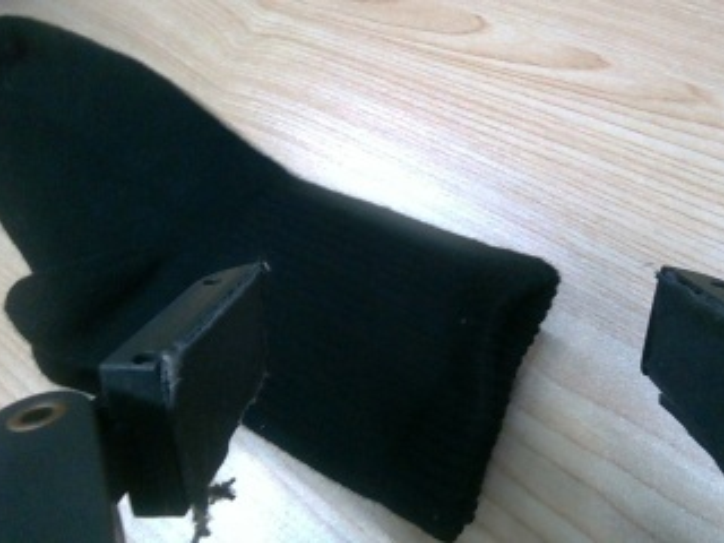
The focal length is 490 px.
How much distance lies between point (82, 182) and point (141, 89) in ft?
0.15

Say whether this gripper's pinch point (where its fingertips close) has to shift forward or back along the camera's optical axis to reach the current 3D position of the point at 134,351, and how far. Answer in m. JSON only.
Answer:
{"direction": "back", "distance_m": 0.043}

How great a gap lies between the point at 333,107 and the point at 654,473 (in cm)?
16.1

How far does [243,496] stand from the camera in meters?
0.14

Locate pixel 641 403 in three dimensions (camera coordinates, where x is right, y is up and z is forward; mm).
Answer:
(74, -35, 124)

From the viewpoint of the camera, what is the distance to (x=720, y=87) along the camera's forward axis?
0.16 metres

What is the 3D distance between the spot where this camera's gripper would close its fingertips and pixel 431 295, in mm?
22

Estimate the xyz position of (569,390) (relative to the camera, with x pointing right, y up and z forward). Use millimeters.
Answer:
(57, -32, 130)

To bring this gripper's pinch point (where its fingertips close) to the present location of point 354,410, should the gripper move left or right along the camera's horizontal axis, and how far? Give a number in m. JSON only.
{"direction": "left", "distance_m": 0.021}

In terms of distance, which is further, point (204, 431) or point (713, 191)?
point (713, 191)

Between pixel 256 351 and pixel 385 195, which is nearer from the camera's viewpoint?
pixel 256 351

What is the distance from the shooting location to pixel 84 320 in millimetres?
162

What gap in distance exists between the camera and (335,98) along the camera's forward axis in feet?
0.64

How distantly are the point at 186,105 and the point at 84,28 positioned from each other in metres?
0.09

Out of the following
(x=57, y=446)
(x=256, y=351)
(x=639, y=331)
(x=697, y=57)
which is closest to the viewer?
(x=57, y=446)

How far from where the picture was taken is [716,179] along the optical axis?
14.5 cm

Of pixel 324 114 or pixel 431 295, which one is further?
pixel 324 114

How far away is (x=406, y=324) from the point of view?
0.429ft

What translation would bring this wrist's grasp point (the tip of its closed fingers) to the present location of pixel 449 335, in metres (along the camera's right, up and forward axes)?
(0.003, -0.010, 0.013)

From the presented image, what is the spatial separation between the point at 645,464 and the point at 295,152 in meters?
0.15

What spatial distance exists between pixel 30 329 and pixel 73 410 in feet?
0.38

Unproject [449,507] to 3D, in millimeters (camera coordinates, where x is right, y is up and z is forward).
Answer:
(18, -49, 100)

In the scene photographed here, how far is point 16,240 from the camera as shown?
0.644ft

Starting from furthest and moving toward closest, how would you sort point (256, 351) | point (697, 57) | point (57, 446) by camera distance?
point (697, 57), point (256, 351), point (57, 446)

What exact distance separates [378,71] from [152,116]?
0.301ft

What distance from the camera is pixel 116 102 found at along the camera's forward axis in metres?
0.21

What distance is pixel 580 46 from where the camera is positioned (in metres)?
0.18
